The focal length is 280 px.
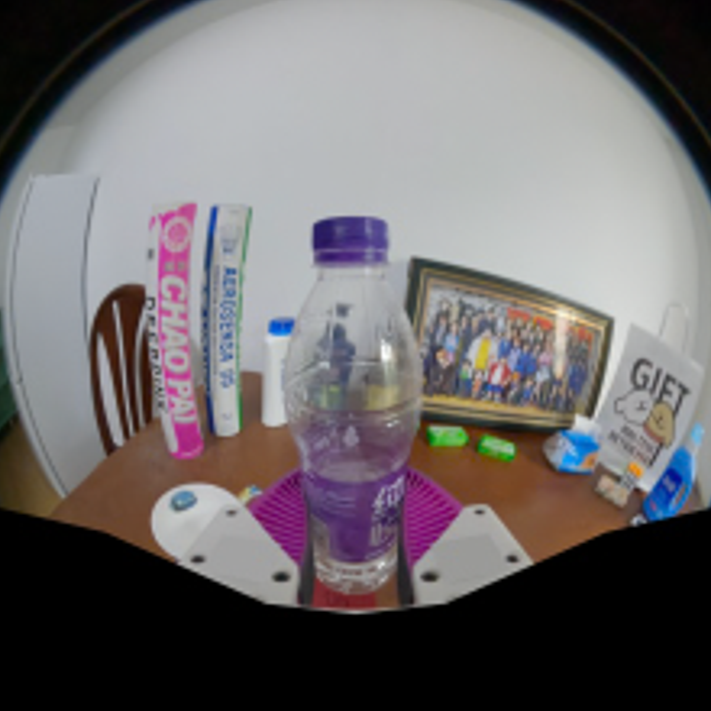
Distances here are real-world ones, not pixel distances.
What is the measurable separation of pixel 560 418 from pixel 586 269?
421 mm

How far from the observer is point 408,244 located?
0.593 m

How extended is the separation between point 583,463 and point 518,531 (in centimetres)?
28.3

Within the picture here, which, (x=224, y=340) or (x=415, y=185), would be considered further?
(x=415, y=185)

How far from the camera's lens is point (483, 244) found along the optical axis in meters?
0.575

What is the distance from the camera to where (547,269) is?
22.55 inches

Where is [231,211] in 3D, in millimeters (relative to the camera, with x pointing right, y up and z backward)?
(-176, 203, -333)

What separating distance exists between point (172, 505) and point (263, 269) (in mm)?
559

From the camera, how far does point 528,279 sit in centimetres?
58.8

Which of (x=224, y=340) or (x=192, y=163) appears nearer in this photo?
(x=224, y=340)

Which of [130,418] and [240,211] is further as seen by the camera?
[130,418]

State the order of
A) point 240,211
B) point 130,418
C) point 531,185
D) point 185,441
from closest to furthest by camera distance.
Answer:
point 240,211, point 185,441, point 531,185, point 130,418

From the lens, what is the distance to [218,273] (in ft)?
1.176

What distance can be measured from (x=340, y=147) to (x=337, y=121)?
0.084 m

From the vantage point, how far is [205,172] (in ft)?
1.810

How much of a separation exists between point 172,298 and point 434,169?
23.42 inches

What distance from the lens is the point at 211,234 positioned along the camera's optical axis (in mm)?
341

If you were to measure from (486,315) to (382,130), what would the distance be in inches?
19.75

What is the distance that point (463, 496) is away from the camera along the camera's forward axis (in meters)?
0.394

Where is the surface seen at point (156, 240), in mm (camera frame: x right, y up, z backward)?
(-244, 141, -259)

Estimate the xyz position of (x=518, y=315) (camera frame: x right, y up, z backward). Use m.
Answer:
(0.372, 0.093, -0.563)

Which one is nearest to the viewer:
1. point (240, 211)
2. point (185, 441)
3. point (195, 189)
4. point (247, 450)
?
point (240, 211)

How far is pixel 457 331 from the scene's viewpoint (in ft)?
1.910
